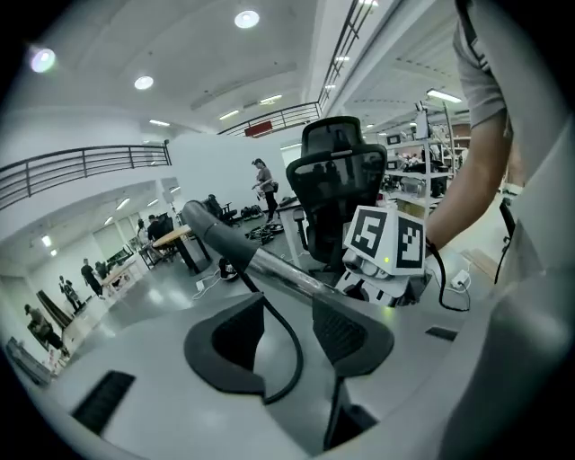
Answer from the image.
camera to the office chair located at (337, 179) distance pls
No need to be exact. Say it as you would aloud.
Sixty-three centimetres

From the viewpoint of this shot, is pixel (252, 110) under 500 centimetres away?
No

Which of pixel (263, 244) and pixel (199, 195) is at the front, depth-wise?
Pixel (263, 244)

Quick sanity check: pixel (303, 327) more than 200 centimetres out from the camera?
No

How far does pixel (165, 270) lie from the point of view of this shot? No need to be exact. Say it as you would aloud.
Two hundred fifty-three centimetres

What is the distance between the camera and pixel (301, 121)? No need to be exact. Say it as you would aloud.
Five hundred two centimetres

